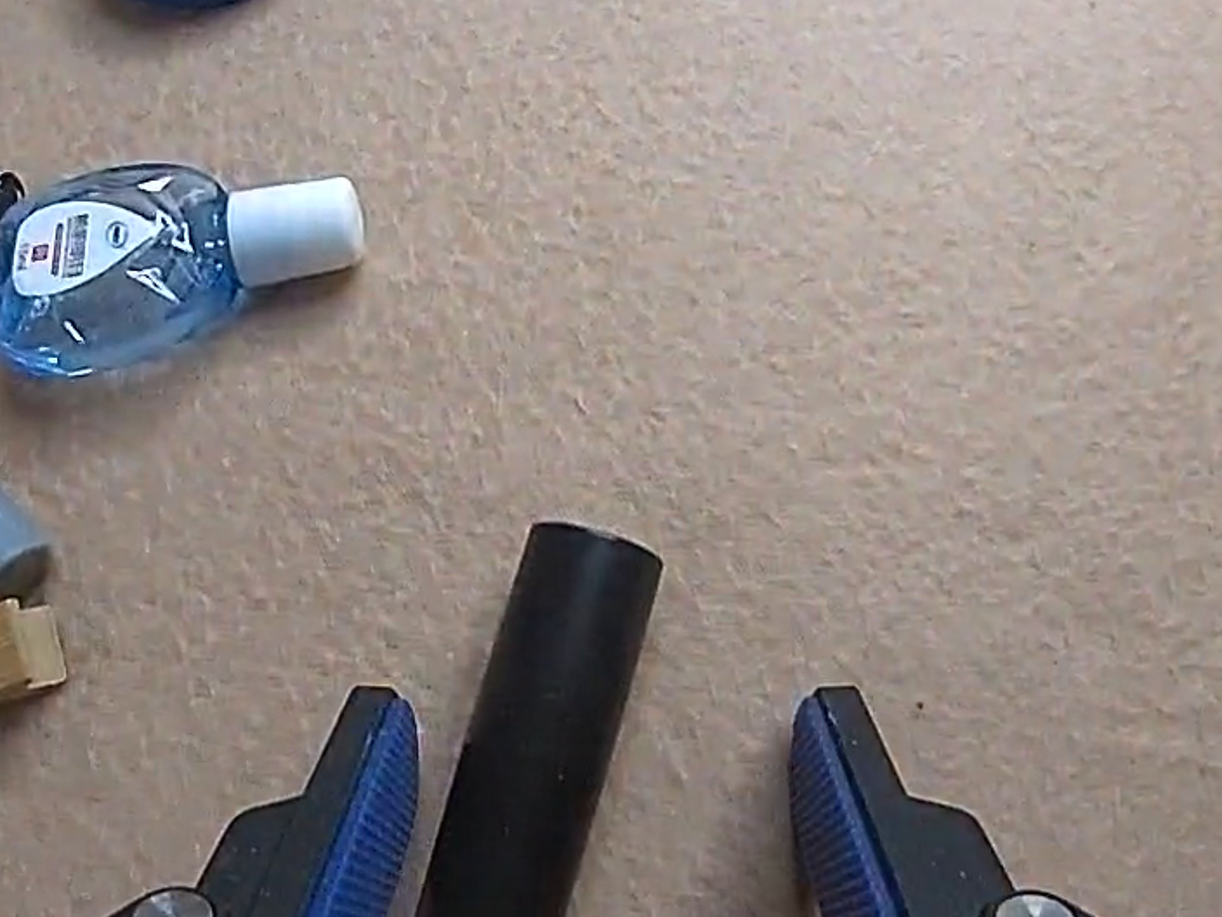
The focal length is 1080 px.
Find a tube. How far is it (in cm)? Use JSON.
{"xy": [540, 749], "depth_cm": 11.3}
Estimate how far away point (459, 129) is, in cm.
15.7
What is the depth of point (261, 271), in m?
0.142
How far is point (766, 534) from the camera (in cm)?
13.5
